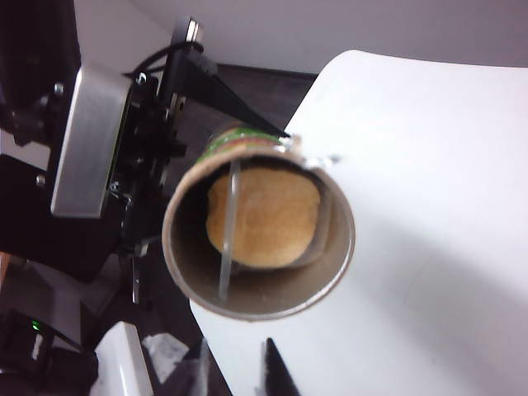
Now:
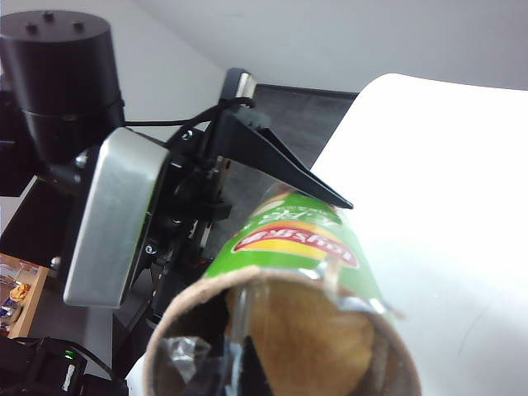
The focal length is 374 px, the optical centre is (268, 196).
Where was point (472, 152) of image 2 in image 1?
[423, 120]
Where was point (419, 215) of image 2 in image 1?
[375, 180]
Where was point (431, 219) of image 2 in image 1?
[386, 183]
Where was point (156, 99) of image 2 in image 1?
hidden
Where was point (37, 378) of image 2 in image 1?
[5, 346]
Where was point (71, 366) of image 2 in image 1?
[39, 336]
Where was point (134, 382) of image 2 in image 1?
[104, 352]
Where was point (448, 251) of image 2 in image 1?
[400, 210]
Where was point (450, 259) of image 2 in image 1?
[402, 218]
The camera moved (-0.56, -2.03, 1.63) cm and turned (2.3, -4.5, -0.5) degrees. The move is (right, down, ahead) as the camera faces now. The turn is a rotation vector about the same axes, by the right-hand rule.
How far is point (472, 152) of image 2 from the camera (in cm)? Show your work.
In image 1: (423, 120)
Lens distortion: small
Corrected for the turn = (423, 120) rotated by (-2.3, 4.5, 0.5) degrees = (458, 135)
Disparity in y = 135 - 152 = -17 px
Pixels from centre = 135 - 196 = -61 px
Depth = (focal length * move down - pixels from centre * move ahead) / disparity = (374 * (-2.03) - (-61) * 1.63) / (-17) = (-759.22 - (-99.43)) / (-17) = -659.79 / (-17) = 38.8 cm
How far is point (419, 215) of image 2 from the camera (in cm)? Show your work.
In image 1: (375, 180)
Lens distortion: small
Corrected for the turn = (375, 180) rotated by (-2.3, 4.5, 0.5) degrees = (408, 196)
Disparity in y = 196 - 215 = -19 px
Pixels from centre = 196 - 196 = 0 px
Depth = (focal length * move down - pixels from centre * move ahead) / disparity = (374 * (-2.03) - 0 * 1.63) / (-19) = (-759.22 - 0) / (-19) = -759.22 / (-19) = 40.0 cm
